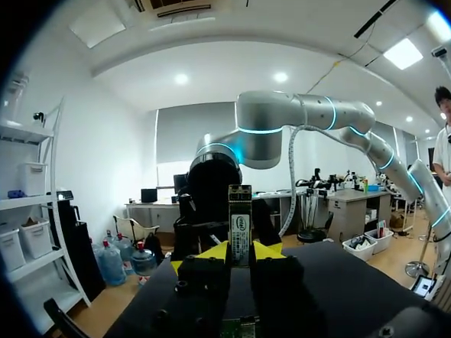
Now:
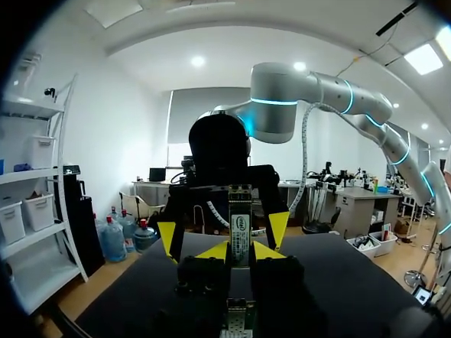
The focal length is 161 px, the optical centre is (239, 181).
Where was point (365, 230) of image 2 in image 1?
[360, 230]
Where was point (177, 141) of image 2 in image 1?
[166, 161]
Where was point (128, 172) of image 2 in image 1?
[120, 195]
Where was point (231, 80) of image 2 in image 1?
[215, 96]
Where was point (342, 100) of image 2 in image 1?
[325, 119]
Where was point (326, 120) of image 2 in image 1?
hidden
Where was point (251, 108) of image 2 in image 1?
[239, 137]
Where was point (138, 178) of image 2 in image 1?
[130, 200]
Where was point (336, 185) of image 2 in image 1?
[327, 190]
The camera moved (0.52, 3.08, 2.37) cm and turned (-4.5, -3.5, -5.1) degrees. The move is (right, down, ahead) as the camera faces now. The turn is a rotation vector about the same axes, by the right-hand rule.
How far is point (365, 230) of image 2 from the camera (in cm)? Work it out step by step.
In image 1: (360, 230)
Lens distortion: too large to triangulate
Estimated depth ~ 150.8 cm
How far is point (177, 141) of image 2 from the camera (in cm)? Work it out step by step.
In image 1: (166, 161)
Lens distortion: too large to triangulate
Estimated depth ~ 293.1 cm
